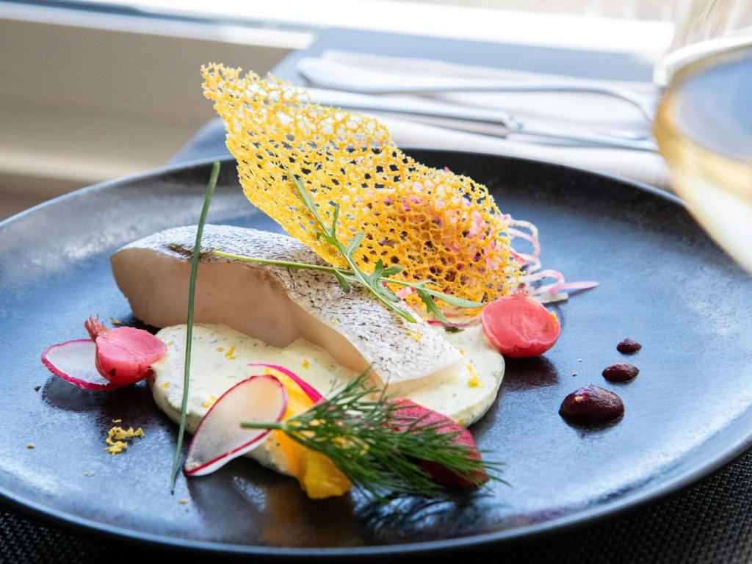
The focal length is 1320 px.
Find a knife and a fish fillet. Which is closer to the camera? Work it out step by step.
Knife: at (474, 115), depth ≈ 63.3 cm
Fish fillet: at (280, 303), depth ≈ 46.8 cm
Depths: 46.8 < 63.3
Closer: fish fillet
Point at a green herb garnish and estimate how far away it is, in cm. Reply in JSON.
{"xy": [190, 319], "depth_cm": 42.3}
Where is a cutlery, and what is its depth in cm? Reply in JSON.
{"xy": [449, 84], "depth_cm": 65.2}
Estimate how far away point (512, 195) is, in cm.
56.3
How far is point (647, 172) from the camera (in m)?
0.587
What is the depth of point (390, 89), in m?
0.657
